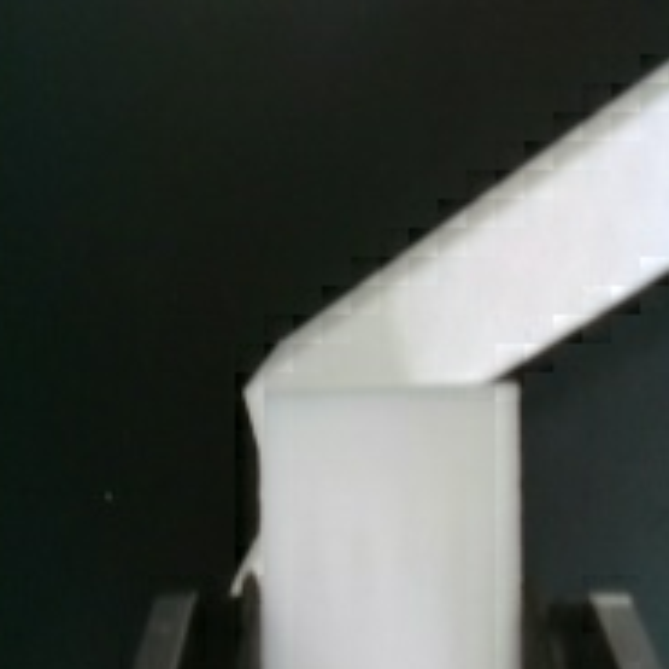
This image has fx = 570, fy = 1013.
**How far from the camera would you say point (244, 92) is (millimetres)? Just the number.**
167

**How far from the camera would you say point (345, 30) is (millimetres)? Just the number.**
159

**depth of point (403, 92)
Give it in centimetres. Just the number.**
15.8

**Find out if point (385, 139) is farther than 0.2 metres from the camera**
no

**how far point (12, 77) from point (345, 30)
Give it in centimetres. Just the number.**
10.6

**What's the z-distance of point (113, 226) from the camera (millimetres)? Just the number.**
182

